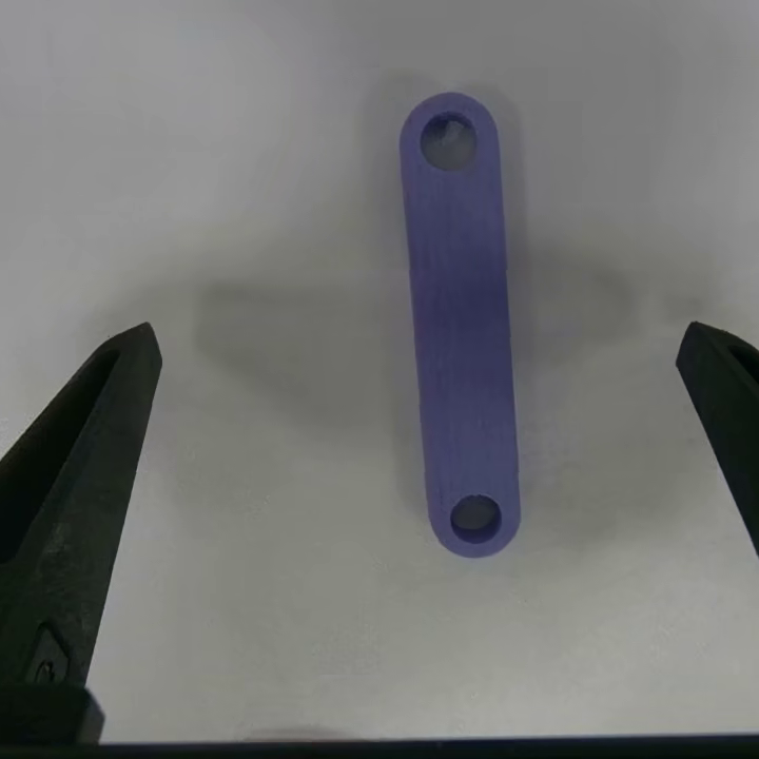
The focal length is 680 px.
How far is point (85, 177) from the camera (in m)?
0.132
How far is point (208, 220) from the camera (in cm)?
13.3
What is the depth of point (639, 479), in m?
0.139
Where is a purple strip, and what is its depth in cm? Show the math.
Location: (461, 337)
Opposite edges: (445, 93), (479, 557)
Apparent span = √((479 - 445)² + (557 - 93)²) = 465 px
Physical span ≈ 8.8 cm
Distance from the camera = focal length · physical span / apparent span = 680 · 8.8 / 465 = 12.9 cm
